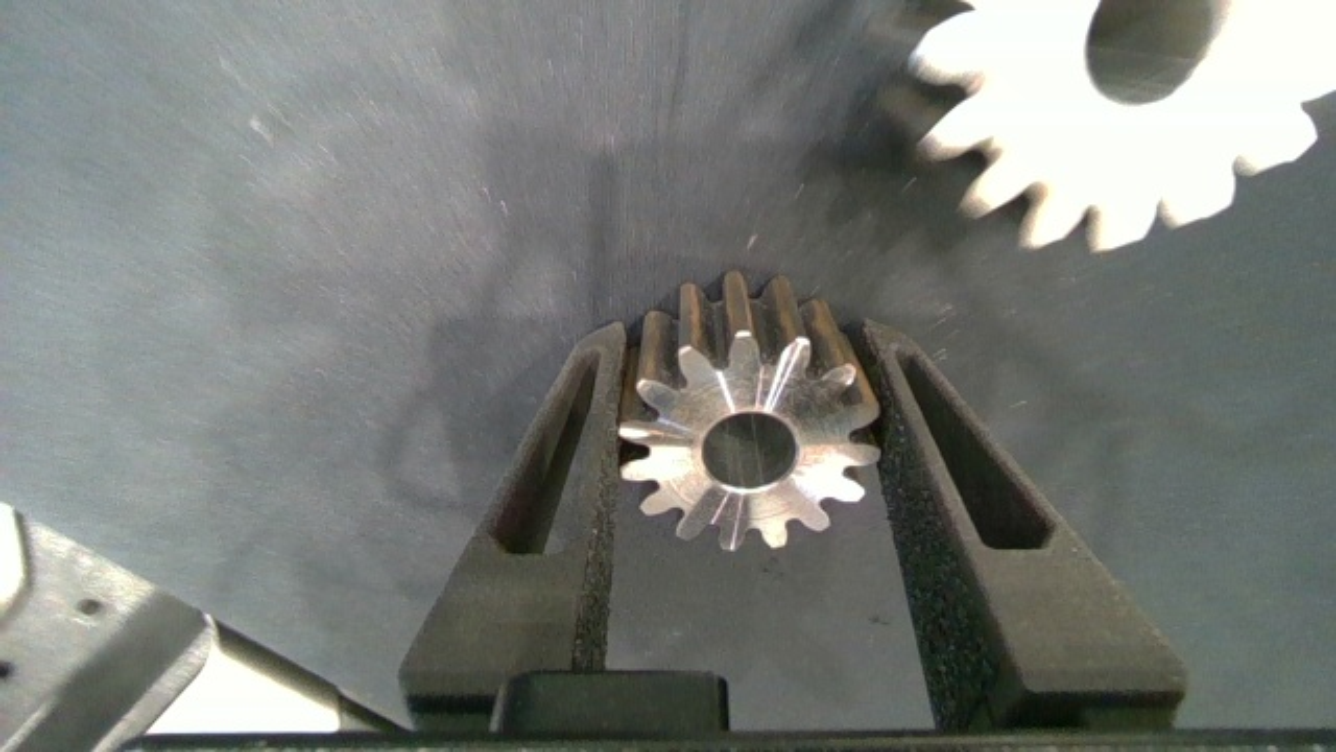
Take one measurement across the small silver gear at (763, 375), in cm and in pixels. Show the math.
Real span ≈ 4.7 cm
Opposite edges: (724, 548), (786, 280)
Span in pixels = sqrt((786 - 724)^2 + (548 - 280)^2) = 275 px
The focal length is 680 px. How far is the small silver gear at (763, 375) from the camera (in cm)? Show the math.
Distance = focal length * real span / span in pixels = 680 * 4.7 / 275 = 11.6 cm
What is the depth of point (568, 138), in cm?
10.8
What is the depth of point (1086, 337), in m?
0.124
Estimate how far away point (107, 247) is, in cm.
11.8
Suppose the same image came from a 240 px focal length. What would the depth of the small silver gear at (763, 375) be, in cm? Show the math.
Distance = focal length * real span / span in pixels = 240 * 4.7 / 275 = 4.1 cm
